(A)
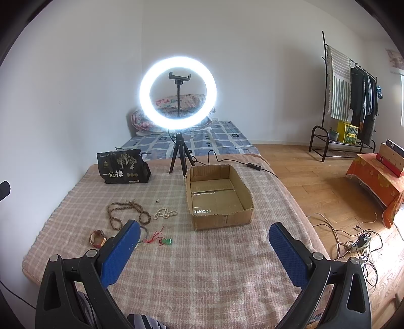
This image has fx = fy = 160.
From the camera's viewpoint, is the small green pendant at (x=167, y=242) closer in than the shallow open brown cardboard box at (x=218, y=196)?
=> yes
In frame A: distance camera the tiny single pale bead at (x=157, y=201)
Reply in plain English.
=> The depth is 51.4 cm.
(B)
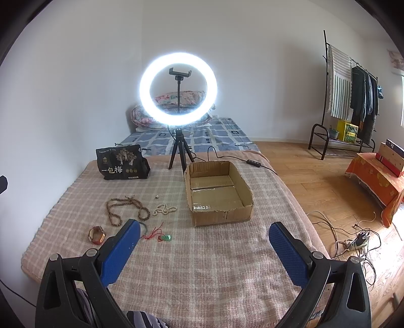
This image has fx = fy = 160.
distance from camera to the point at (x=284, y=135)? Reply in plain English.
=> That's 189.4 cm.
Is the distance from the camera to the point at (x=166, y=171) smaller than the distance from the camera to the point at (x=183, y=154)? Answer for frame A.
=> no
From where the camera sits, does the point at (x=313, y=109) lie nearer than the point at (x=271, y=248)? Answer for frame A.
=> no
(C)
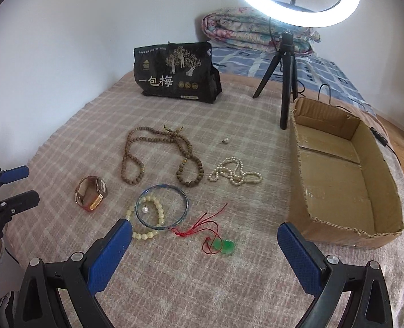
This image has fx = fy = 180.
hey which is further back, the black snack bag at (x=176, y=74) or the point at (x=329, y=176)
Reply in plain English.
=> I think the black snack bag at (x=176, y=74).
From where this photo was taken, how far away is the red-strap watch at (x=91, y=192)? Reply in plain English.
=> 24.9 cm from the camera.
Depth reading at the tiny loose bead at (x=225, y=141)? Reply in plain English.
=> About 30.2 cm from the camera.
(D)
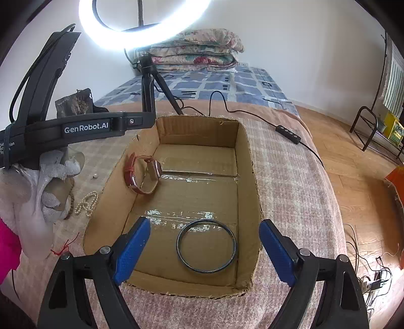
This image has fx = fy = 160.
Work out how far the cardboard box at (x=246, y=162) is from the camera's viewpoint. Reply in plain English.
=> Roughly 20.9 cm.
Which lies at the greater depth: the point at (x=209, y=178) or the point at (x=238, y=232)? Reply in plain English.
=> That's the point at (x=209, y=178).
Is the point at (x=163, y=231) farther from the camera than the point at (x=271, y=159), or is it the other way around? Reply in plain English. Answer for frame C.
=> The point at (x=271, y=159) sits farther back.
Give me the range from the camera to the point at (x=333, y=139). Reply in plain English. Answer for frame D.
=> I'd estimate 93.5 cm.
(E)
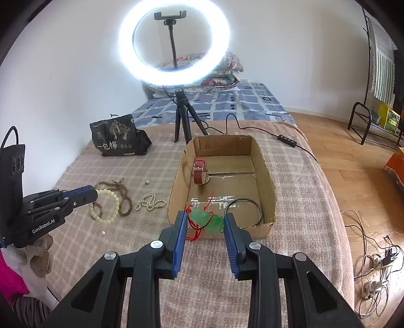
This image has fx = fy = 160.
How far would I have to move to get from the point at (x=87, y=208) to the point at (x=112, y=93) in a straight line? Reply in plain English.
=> Close to 77.5 cm.
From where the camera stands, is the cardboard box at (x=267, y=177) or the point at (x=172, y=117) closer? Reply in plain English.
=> Looks like the cardboard box at (x=267, y=177).
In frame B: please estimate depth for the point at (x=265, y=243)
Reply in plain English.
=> 34.0 cm, roughly.
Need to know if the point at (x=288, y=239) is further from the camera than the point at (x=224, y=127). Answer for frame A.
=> no
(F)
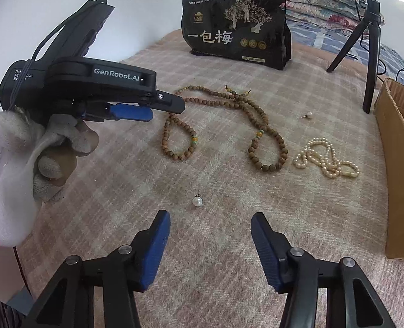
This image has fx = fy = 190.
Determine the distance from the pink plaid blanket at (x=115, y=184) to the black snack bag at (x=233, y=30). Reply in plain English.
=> 34.1 cm or so.
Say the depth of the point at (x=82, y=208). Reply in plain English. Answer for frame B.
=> Approximately 44.3 cm.
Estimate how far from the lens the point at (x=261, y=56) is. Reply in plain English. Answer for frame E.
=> Depth: 113.7 cm.
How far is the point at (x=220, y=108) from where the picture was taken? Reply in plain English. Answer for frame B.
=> It's roughly 172.7 cm from the lens.
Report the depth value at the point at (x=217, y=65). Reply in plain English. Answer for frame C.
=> I'd say 64.6 cm.
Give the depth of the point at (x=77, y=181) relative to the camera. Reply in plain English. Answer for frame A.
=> About 63.0 cm.
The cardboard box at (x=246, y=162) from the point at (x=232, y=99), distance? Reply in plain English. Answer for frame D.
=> Straight line: 40.0 cm.
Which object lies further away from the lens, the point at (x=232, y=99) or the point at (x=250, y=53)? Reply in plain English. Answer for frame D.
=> The point at (x=250, y=53) is deeper.
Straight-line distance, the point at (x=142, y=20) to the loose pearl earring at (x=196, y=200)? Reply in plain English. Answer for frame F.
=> Somewhere around 58.3 cm.
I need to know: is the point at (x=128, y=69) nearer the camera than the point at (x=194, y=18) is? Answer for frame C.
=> yes
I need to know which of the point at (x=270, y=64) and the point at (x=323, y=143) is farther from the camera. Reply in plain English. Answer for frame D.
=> The farther one is the point at (x=270, y=64).
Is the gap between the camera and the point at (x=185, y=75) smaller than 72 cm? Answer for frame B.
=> yes
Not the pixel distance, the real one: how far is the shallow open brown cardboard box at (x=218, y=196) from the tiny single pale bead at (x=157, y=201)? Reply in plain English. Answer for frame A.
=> Approximately 21.0 cm.
